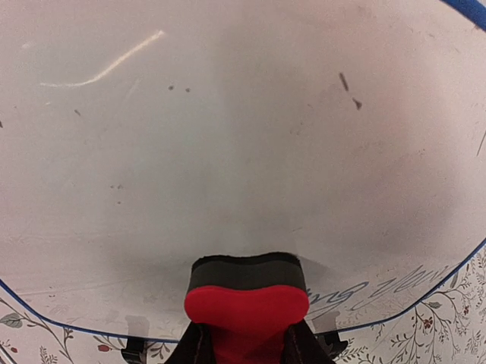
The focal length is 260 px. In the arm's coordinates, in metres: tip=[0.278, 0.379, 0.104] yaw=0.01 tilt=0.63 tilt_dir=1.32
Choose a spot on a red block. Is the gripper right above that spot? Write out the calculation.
Red block: pixel (247, 305)
Where the gripper would land: (247, 313)
Gap right in the picture ~ -0.005 m
Gap up in the picture ~ 0.012 m
Picture right, in the arm's axes = (cos(yaw), sin(yaw)) = (cos(0.01), sin(0.01)) = (1.000, 0.010)
Picture up, in the arm's axes = (-sin(yaw), cos(yaw)) = (-0.010, 1.000)
Move = gap right * picture right + gap up * picture up = -0.005 * (1.000, 0.010) + 0.012 * (-0.010, 1.000) = (-0.005, 0.012) m
Goal = tip + move = (0.278, 0.379) + (-0.005, 0.012) = (0.273, 0.391) m
Length of the move = sqrt((-0.005)**2 + 0.012**2) = 0.013 m
Lined up (within 0.02 m)? 0.013 < 0.02, so yes
